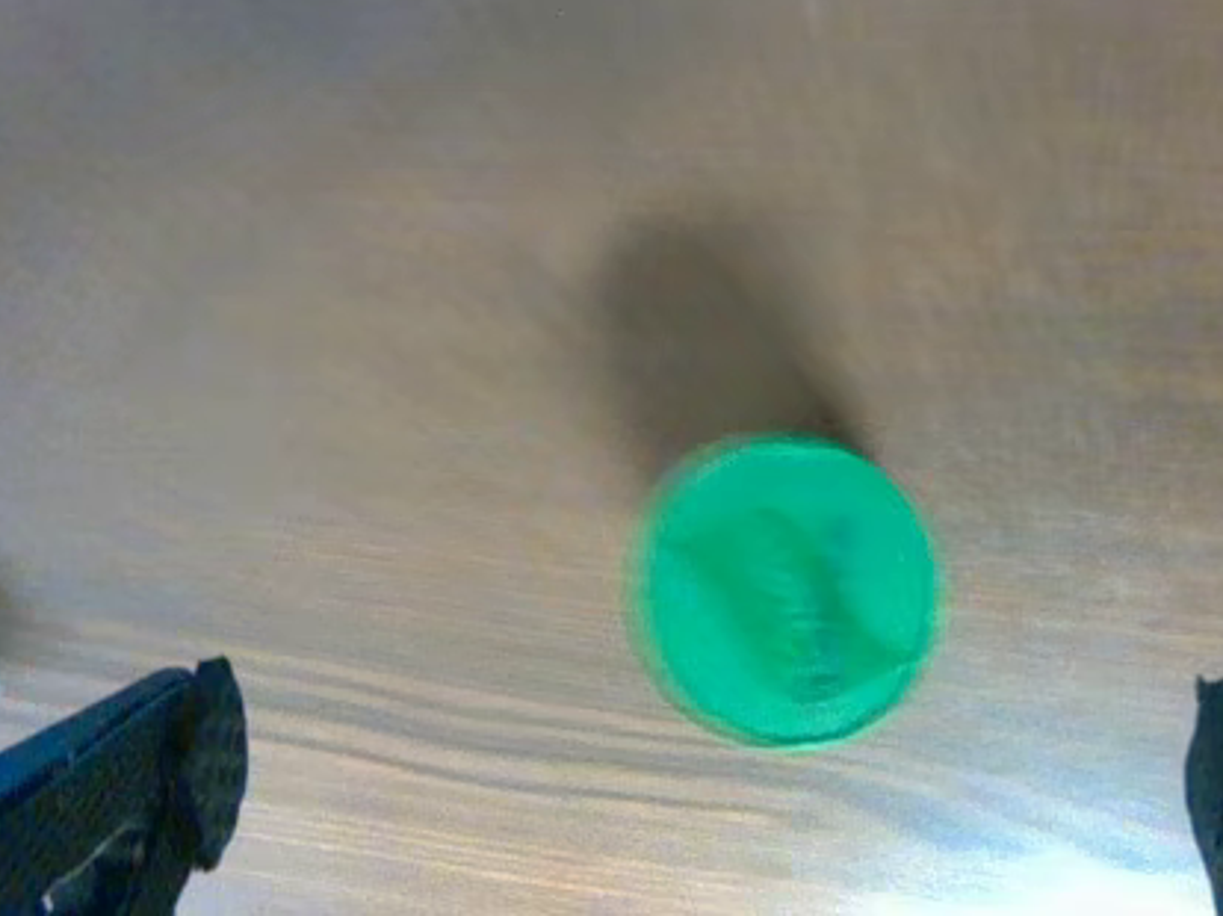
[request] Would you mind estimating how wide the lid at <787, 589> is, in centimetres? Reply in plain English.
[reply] Edge to edge, the lid at <787, 589> spans 6.7 centimetres.
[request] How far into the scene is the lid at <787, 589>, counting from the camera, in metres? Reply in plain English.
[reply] The lid at <787, 589> is at a depth of 0.204 metres.
